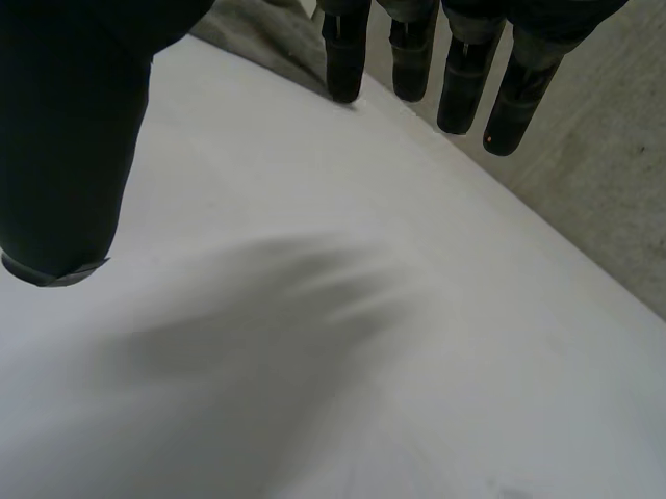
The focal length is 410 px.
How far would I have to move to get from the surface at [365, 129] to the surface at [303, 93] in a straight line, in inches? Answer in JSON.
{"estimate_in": 3.4}
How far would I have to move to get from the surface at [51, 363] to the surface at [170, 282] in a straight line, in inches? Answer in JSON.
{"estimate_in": 2.3}
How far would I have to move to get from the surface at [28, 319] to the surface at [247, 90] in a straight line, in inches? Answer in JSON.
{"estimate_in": 12.4}
